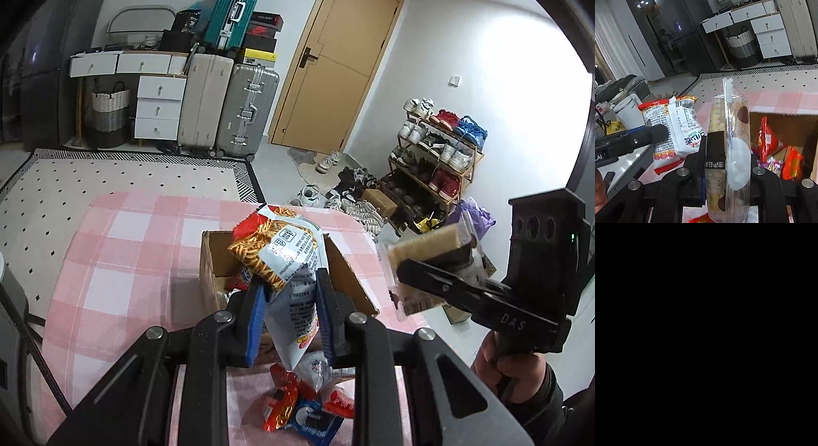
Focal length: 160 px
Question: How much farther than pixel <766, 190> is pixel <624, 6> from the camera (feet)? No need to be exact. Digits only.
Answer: 8

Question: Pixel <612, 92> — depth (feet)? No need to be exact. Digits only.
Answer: 6

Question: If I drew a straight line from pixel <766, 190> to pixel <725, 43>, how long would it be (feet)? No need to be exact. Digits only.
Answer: 8

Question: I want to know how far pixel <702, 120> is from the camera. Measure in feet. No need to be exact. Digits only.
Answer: 2

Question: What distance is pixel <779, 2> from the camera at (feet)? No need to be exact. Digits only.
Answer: 4

